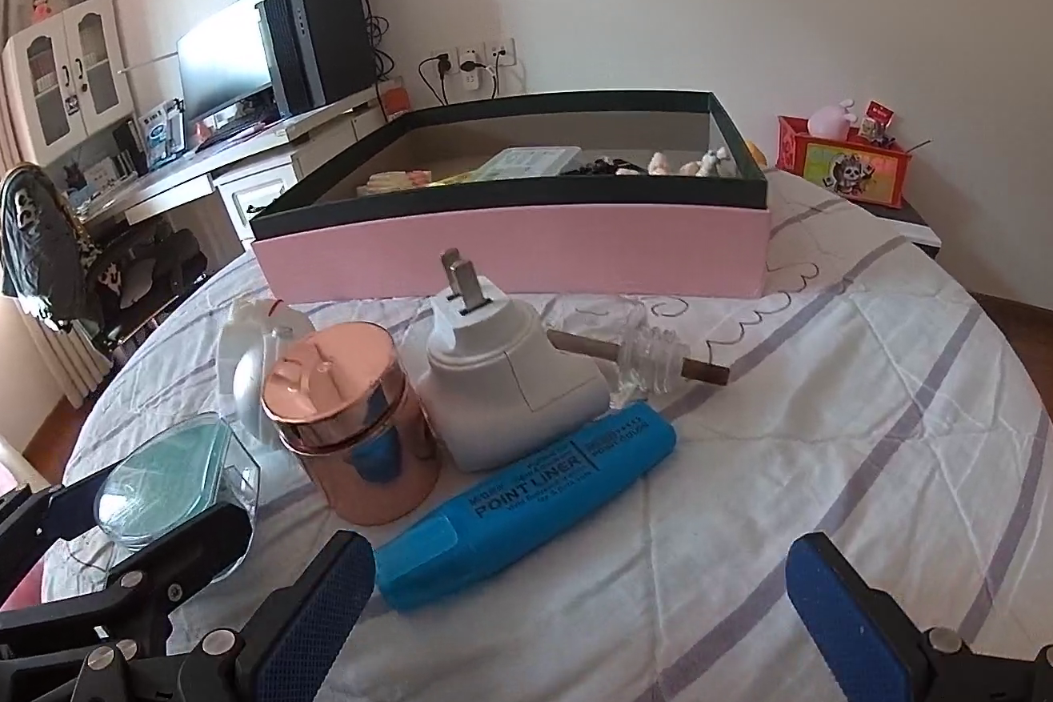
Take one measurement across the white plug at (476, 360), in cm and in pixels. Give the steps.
Actual size ~ 4.4 cm
Endpoints: (419, 394), (540, 323)
Size in pixels = sqrt((540 - 419)**2 + (394 - 323)**2) = 140 px
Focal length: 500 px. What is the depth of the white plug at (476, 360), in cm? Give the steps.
Distance = focal length * actual size / size in pixels = 500 * 4.4 / 140 = 15.7 cm
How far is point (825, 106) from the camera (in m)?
1.073
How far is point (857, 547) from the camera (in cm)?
12.6
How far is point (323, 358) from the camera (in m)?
0.136
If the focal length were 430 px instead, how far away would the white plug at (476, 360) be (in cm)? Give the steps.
Distance = focal length * actual size / size in pixels = 430 * 4.4 / 140 = 13.5 cm
